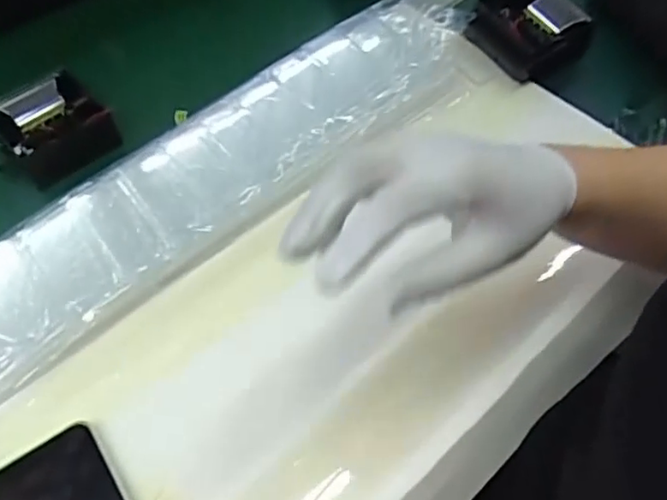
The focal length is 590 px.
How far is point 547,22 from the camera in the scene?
555 mm

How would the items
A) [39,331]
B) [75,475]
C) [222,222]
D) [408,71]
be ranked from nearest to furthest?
1. [75,475]
2. [39,331]
3. [222,222]
4. [408,71]

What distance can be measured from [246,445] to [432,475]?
124 mm

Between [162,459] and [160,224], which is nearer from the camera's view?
[162,459]

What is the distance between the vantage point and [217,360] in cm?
40.3

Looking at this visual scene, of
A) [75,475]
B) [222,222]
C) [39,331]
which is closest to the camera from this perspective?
[75,475]

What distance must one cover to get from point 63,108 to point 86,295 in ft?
0.647

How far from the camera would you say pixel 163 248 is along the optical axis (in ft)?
1.397

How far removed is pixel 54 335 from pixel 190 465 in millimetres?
129

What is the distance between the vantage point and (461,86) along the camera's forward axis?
1.769 ft

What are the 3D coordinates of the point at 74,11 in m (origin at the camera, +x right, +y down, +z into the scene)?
(-0.297, -0.273, 0.665)

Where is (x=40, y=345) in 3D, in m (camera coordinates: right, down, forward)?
(-0.199, 0.065, 0.392)

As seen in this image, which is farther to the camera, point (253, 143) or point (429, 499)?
point (253, 143)

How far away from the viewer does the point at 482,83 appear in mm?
543

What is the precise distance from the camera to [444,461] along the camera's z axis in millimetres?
388

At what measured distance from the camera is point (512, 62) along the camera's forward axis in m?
0.543

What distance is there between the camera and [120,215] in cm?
43.1

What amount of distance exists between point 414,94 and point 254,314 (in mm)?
247

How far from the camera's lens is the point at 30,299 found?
0.400m

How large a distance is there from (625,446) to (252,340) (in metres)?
0.235

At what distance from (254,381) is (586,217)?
235mm

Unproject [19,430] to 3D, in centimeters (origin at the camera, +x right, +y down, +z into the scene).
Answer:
(-20.8, 11.9, 38.2)

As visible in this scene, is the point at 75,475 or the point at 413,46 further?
the point at 413,46
